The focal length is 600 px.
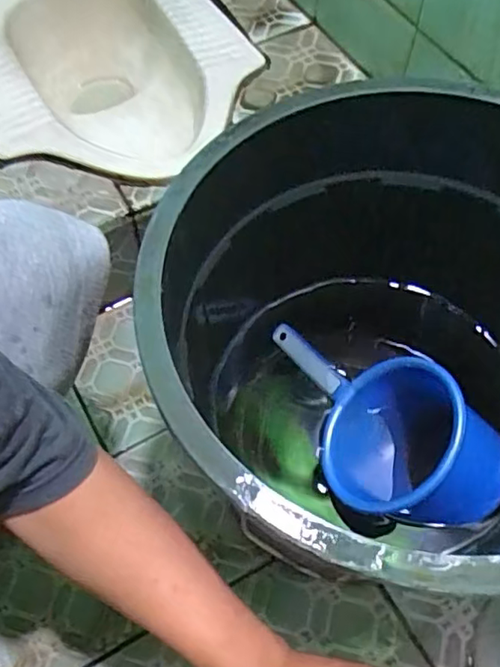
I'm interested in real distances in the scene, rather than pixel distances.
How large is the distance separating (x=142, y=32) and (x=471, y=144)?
0.790 meters

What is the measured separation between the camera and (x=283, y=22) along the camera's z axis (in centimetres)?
101.0

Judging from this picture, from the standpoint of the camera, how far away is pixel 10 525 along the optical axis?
39.3 centimetres

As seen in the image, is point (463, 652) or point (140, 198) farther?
point (140, 198)

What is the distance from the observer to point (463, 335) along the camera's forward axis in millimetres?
664

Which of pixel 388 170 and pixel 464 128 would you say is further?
pixel 388 170

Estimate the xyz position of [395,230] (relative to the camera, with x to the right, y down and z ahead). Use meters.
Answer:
(0.146, -0.103, 0.621)

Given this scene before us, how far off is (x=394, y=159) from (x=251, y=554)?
44.5cm

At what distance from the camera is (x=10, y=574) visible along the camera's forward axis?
0.663m

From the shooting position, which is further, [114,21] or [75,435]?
[114,21]

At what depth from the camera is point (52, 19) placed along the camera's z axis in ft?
3.879

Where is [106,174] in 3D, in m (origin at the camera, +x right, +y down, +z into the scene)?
(-0.188, -0.207, 0.794)

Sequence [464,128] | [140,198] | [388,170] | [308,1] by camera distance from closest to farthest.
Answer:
[464,128]
[388,170]
[140,198]
[308,1]

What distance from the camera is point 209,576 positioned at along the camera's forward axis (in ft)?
1.362

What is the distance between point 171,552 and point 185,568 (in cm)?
1.5

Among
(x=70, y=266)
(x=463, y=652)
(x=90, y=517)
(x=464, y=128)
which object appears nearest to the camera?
(x=90, y=517)

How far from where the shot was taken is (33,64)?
1174mm

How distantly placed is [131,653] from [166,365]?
0.415m

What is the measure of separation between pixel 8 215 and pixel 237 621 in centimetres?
33.3

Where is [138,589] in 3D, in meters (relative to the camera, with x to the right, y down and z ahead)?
(-0.076, 0.174, 0.389)

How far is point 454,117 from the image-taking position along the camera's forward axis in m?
0.511

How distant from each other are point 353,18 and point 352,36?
1.92 inches

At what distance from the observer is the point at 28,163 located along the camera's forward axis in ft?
2.683
